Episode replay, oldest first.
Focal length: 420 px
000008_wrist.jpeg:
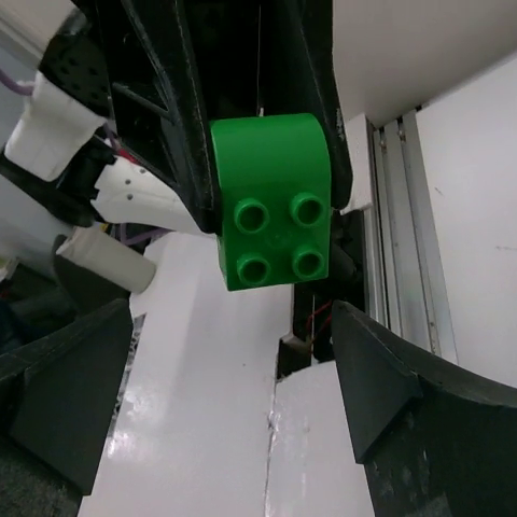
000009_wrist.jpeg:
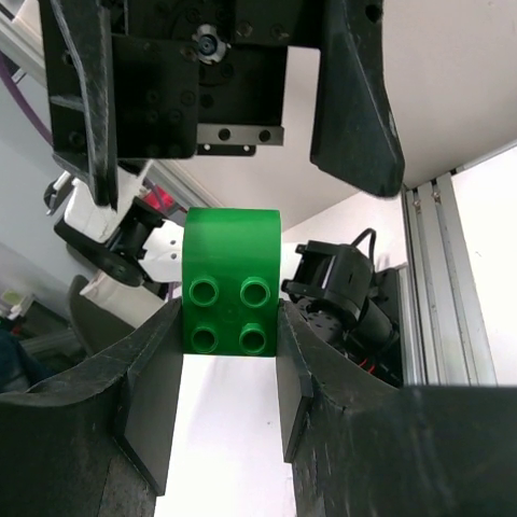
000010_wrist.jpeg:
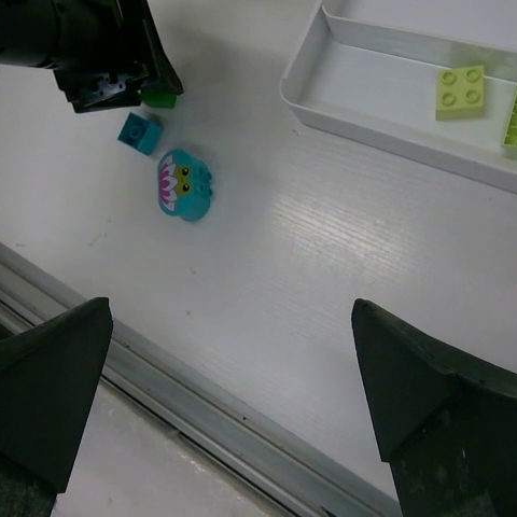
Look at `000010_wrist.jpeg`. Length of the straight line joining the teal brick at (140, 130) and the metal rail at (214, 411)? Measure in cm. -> 28.1
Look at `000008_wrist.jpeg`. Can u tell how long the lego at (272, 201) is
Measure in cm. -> 4.8
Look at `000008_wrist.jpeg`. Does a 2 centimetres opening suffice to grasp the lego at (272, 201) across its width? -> No.
